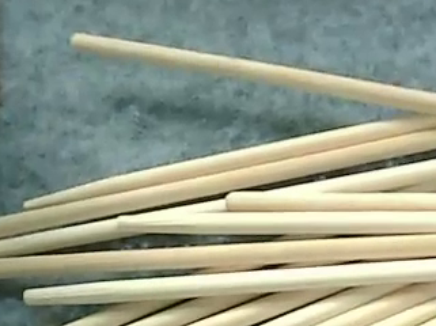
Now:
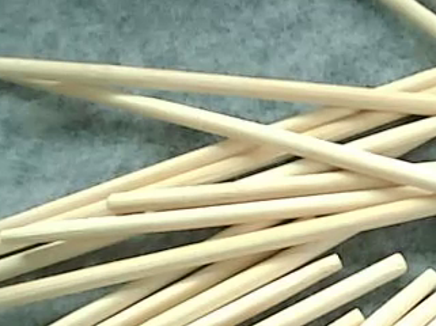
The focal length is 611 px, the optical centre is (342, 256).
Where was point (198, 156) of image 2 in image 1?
[318, 136]
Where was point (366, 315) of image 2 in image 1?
out of view
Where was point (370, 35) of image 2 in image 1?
out of view
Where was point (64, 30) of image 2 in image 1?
out of view
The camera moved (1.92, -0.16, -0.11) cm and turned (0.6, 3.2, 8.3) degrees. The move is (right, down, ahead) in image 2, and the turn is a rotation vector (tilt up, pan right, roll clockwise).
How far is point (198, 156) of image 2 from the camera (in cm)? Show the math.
Same point in image 1: (318, 136)
Lens distortion: small
With the camera's turn undone = (318, 136) rotated by (-0.6, -3.2, -8.3) degrees = (267, 149)
Parallax in x = 267 - 198 = 69 px
Pixels from centre = 267 - 342 = -75 px
Depth = (focal length · move right - pixels from centre · move ahead) / parallax = (611 · 1.92 - (-75) · (-0.11)) / 69 = (1173.12 - 8.25) / 69 = 1164.87 / 69 = 16.9 cm
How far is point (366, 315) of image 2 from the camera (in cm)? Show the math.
Same point in image 1: out of view, so can't triangulate
Estimated depth ≈ 15.6 cm
